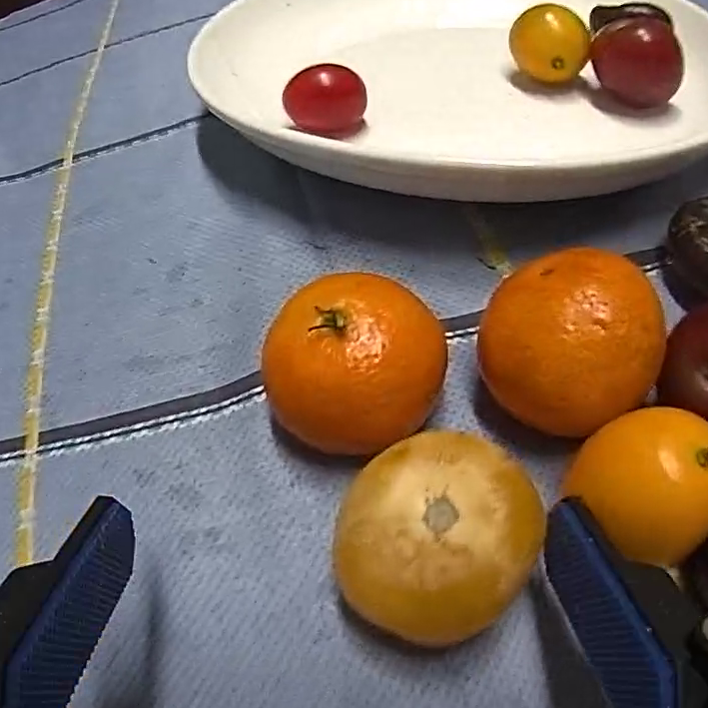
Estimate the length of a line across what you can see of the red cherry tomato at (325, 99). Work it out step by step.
Actual size ≈ 3.2 cm
Endpoints: (281, 92), (365, 106)
Size in the image = √((365 - 281)² + (106 - 92)²) = 85 px
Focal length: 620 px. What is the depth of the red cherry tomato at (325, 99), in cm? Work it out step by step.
Depth = focal length × actual size / size in the image = 620 × 3.2 / 85 = 23.3 cm
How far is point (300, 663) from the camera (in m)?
0.121
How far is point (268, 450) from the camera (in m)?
0.158
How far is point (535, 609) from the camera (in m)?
0.121
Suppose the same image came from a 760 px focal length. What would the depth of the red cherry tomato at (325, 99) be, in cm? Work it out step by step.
Depth = focal length × actual size / size in the image = 760 × 3.2 / 85 = 28.6 cm
